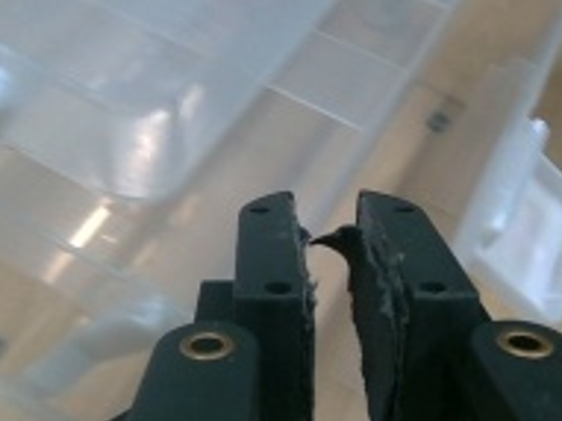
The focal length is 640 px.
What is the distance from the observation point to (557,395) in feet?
0.213

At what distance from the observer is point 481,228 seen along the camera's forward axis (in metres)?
0.217

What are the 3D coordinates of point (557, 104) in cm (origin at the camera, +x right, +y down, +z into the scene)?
(18.1, -6.9, 42.4)

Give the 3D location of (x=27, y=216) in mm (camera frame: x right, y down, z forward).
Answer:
(-122, 3, 307)

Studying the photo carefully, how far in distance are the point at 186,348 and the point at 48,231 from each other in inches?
9.79

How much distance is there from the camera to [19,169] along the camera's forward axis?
320 millimetres

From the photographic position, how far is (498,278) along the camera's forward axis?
0.231 m

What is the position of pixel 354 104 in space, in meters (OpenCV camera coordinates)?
(0.044, -0.063, 0.386)

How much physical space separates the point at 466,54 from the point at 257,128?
0.558 feet

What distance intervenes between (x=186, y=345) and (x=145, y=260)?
23.3cm

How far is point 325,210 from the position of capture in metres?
0.326

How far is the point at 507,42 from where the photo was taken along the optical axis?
1.497ft

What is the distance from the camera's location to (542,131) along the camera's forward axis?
0.249 m

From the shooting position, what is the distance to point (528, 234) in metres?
0.256

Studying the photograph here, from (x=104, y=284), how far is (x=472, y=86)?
267mm

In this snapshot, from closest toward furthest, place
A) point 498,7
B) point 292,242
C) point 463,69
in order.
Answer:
1. point 292,242
2. point 463,69
3. point 498,7

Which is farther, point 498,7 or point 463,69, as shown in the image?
point 498,7

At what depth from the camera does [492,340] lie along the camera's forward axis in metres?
0.076

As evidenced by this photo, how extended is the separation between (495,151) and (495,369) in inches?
7.62

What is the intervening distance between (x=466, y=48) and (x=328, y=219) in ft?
0.624

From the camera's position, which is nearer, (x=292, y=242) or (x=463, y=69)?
(x=292, y=242)

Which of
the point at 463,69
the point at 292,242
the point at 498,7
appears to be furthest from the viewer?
the point at 498,7
